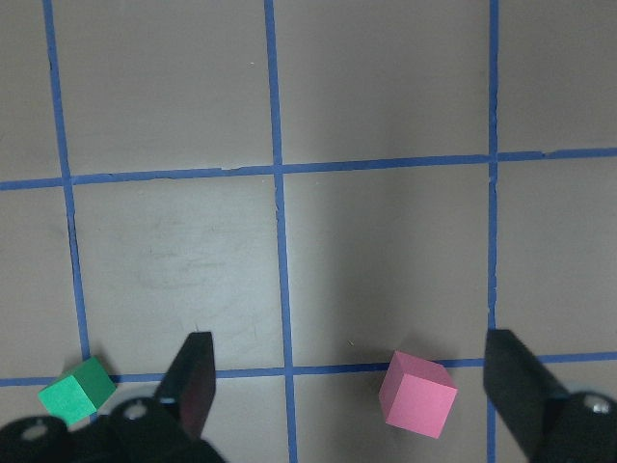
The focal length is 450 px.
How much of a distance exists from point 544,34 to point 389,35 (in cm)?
16.6

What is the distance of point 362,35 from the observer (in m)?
0.483

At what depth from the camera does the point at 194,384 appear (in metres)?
0.122

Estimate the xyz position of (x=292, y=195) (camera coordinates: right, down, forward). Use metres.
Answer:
(-0.026, -0.038, 0.505)

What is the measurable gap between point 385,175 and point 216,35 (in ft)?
0.775

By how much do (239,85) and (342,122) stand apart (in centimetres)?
11.9

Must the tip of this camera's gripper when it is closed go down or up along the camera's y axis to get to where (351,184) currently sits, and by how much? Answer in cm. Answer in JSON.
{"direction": "up", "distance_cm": 8.9}

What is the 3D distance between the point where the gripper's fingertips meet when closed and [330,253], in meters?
0.354

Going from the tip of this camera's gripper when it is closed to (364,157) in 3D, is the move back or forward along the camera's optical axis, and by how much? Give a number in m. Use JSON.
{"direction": "forward", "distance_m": 0.340}

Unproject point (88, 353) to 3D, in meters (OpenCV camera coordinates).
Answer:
(-0.268, 0.145, 0.529)

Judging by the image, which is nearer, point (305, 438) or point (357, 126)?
point (357, 126)

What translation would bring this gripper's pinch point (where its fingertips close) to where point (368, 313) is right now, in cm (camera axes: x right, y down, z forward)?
(4.9, 5.9, 36.2)

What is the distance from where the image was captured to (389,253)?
512 millimetres

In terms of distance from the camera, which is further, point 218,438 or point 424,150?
point 218,438

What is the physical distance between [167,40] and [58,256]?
0.891 feet

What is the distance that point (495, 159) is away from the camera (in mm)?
499

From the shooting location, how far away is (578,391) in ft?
1.749

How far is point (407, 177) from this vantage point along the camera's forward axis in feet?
1.646

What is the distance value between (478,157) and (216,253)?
0.312m

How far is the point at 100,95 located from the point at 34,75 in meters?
0.075

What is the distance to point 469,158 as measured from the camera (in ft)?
1.637

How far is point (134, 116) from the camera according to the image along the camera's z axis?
0.494 m

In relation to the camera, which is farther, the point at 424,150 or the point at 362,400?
the point at 362,400

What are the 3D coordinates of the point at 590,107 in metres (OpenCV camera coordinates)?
(0.300, -0.134, 0.492)

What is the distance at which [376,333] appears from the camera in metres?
0.524
